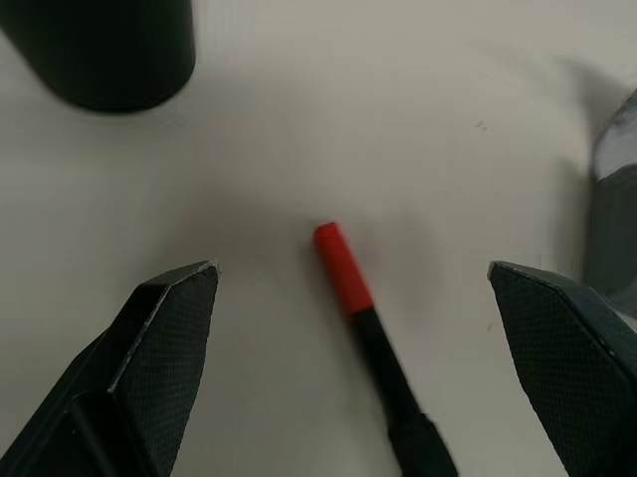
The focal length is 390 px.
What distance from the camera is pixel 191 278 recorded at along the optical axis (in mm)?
84

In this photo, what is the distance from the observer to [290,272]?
0.453 ft

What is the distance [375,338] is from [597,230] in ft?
0.35

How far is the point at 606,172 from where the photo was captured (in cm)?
17.8

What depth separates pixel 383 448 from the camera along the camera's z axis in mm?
123

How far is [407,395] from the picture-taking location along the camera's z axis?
124 mm

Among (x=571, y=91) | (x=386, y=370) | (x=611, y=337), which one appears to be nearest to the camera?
(x=611, y=337)

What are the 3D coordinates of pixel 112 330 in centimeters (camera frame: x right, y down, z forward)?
(-3.4, 1.5, 6.4)

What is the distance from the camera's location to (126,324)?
6.5cm

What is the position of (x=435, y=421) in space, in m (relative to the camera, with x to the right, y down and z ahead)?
(0.038, 0.060, 0.127)

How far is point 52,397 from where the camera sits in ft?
0.19

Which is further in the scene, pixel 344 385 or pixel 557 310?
pixel 344 385

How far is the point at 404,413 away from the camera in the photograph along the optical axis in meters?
0.12

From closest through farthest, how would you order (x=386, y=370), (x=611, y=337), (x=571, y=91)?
(x=611, y=337)
(x=386, y=370)
(x=571, y=91)

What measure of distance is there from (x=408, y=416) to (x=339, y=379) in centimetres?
2.4

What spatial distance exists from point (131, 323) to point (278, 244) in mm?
78

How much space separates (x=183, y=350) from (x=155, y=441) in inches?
0.69

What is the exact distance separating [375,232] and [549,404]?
87mm

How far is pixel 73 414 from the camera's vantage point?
0.06 m

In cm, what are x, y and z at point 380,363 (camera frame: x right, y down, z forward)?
(2.0, 4.0, 12.7)

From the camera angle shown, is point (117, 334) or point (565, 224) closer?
point (117, 334)

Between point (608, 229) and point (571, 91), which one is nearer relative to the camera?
point (608, 229)

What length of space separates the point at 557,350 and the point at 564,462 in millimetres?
20
